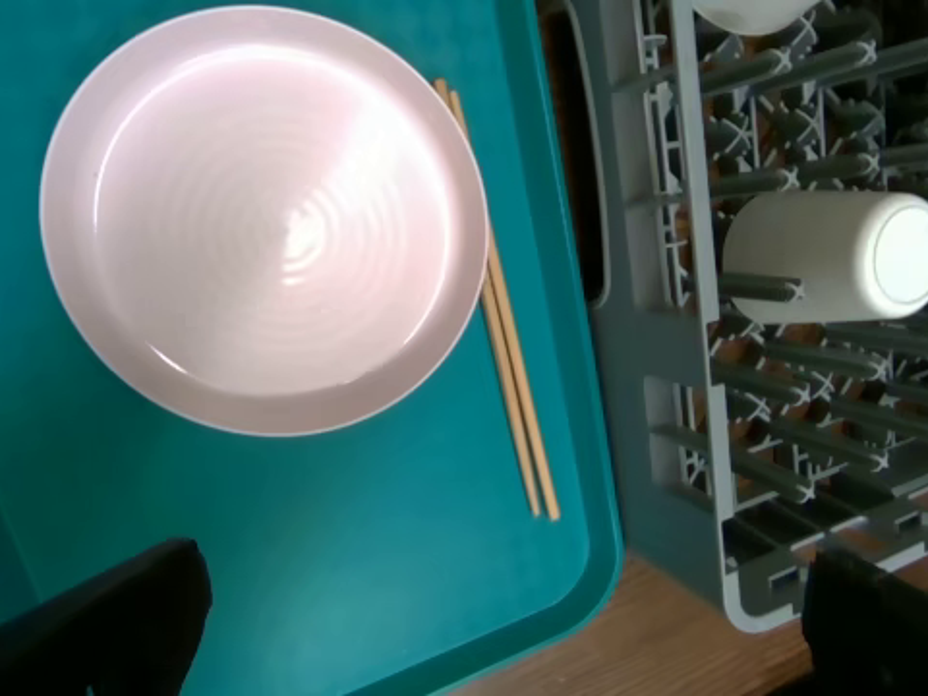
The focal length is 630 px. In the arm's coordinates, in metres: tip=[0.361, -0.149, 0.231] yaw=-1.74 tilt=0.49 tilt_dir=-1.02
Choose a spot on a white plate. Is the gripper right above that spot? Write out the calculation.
White plate: pixel (263, 203)
Going straight down, the gripper lands at: (333, 355)
Error right in the image ≈ -0.028 m
Error up in the image ≈ 0.071 m
Image right, in the arm's axes = (cos(yaw), sin(yaw)) = (cos(-1.74), sin(-1.74)) = (-0.168, -0.986)
Image up, in the arm's axes = (-sin(yaw), cos(yaw)) = (0.986, -0.168)
Move = error right · image right + error up · image up = -0.028 · (-0.168, -0.986) + 0.071 · (0.986, -0.168) = (0.075, 0.016) m
New position = tip + move = (0.361, -0.149) + (0.075, 0.016) = (0.436, -0.133) m
Length of the move = √(0.075² + 0.016²) = 0.077 m
Lined up (within 0.02 m)? 0.077 ≥ 0.02, so no
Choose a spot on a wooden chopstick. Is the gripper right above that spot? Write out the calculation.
Wooden chopstick: pixel (503, 335)
Going straight down, the gripper lands at: (333, 355)
Error right in the image ≈ 0.089 m
Error up in the image ≈ 0.006 m
Image right, in the arm's axes = (cos(yaw), sin(yaw)) = (cos(-1.74), sin(-1.74)) = (-0.168, -0.986)
Image up, in the arm's axes = (-sin(yaw), cos(yaw)) = (0.986, -0.168)
Move = error right · image right + error up · image up = 0.089 · (-0.168, -0.986) + 0.006 · (0.986, -0.168) = (-0.009, -0.089) m
New position = tip + move = (0.361, -0.149) + (-0.009, -0.089) = (0.352, -0.238) m
Length of the move = √((-0.009)² + (-0.089)²) = 0.089 m
Lined up (within 0.02 m)? 0.089 ≥ 0.02, so no
